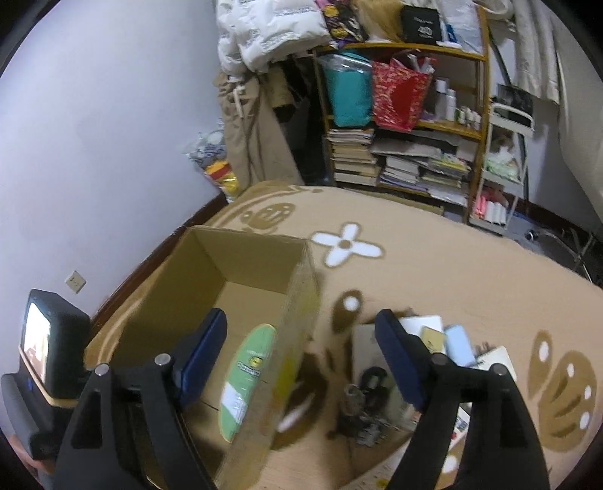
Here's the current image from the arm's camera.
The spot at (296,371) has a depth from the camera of 22.2 cm.
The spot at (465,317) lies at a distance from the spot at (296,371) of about 21.0 cm.
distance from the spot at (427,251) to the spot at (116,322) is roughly 55.0 cm
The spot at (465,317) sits 22.3 cm from the camera.
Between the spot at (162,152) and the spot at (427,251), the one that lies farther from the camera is the spot at (162,152).
